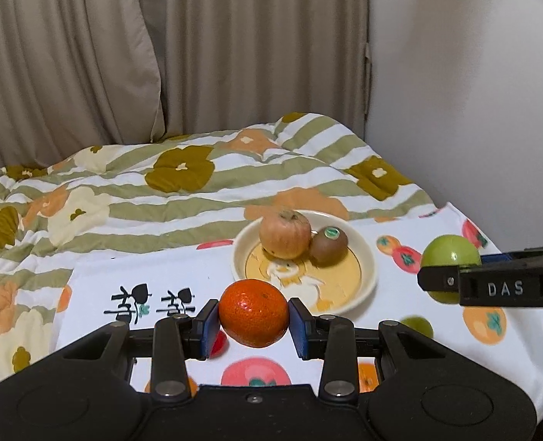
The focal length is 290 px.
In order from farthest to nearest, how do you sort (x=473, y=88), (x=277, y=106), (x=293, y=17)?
(x=277, y=106) > (x=293, y=17) > (x=473, y=88)

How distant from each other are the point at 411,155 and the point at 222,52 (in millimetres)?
966

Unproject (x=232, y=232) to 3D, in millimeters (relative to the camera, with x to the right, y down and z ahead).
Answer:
(-100, 31, 725)

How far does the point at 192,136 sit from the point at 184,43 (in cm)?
44.8

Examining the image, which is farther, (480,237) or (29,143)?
(29,143)

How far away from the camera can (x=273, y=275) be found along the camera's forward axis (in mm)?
382

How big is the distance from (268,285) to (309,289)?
233 mm

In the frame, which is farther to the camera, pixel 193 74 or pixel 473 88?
pixel 193 74

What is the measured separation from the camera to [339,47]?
1227mm

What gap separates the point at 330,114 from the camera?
145.6cm

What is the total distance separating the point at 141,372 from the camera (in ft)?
0.86

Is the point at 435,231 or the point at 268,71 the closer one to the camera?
the point at 435,231

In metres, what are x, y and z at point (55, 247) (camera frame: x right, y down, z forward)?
(-0.658, 0.071, 0.694)

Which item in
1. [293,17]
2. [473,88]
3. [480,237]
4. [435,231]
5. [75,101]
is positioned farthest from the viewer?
[293,17]

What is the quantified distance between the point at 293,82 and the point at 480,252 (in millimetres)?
1186

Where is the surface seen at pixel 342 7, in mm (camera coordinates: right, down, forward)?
(362, -1054, 1093)

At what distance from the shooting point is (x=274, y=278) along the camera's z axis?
1.241ft

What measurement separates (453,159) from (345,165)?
0.43 m

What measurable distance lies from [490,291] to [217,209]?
0.76m

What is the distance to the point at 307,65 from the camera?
1.28m

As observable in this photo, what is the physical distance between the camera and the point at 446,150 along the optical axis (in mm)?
934

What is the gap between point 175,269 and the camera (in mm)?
397

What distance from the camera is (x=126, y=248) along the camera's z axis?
2.319 ft
